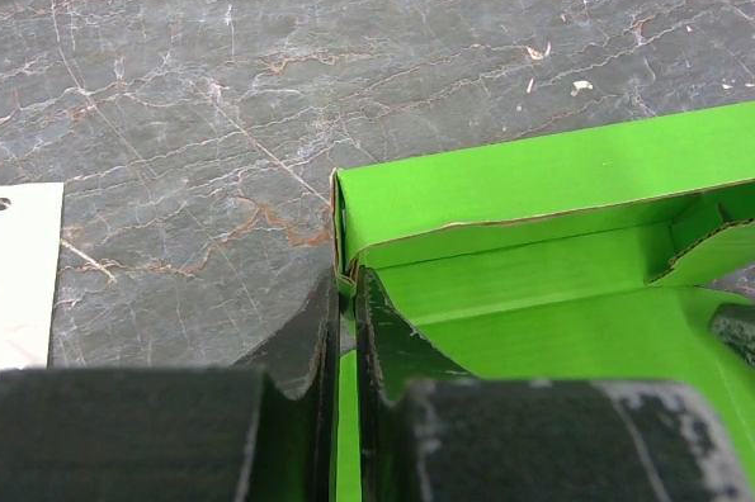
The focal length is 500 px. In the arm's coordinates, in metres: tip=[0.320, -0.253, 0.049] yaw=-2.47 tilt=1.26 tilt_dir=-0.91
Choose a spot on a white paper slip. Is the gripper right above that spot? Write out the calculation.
White paper slip: pixel (0, 230)
Spot straight below the gripper: (348, 284)
Offset right in the image: about -0.137 m
Offset up in the image: about 0.032 m
Image right, in the arm's axes = (cos(yaw), sin(yaw)) = (cos(-2.47), sin(-2.47)) = (-0.783, -0.622)
Image up, in the arm's axes = (-sin(yaw), cos(yaw)) = (0.622, -0.783)
Move = offset right * image right + offset up * image up = -0.137 * (-0.783, -0.622) + 0.032 * (0.622, -0.783) = (0.127, 0.060) m
Goal = tip + move = (0.320, -0.253) + (0.127, 0.060) = (0.447, -0.193) m
Length of the move = sqrt(0.127^2 + 0.060^2) = 0.140 m
Lined up (within 0.02 m)? 0.140 >= 0.02, so no
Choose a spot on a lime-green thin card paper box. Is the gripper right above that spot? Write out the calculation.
Lime-green thin card paper box: pixel (550, 256)
Spot straight below the gripper: (348, 284)
Offset right in the image: about 0.075 m
Offset up in the image: about 0.019 m
Image right, in the arm's axes = (cos(yaw), sin(yaw)) = (cos(-2.47), sin(-2.47)) = (-0.783, -0.622)
Image up, in the arm's axes = (-sin(yaw), cos(yaw)) = (0.622, -0.783)
Move = offset right * image right + offset up * image up = 0.075 * (-0.783, -0.622) + 0.019 * (0.622, -0.783) = (-0.047, -0.062) m
Goal = tip + move = (0.320, -0.253) + (-0.047, -0.062) = (0.273, -0.315) m
Length of the move = sqrt((-0.047)^2 + (-0.062)^2) = 0.078 m
Lined up (within 0.02 m)? 0.078 >= 0.02, so no
